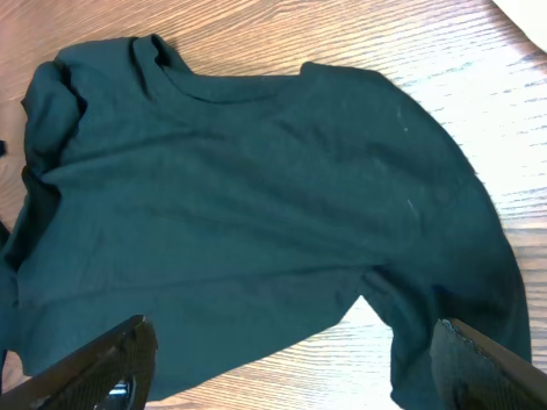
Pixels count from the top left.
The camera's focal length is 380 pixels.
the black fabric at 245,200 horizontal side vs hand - Left.
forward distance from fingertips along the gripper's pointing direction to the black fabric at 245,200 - 24.7cm.
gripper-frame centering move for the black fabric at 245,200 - Left 4.5cm, down 7.5cm.
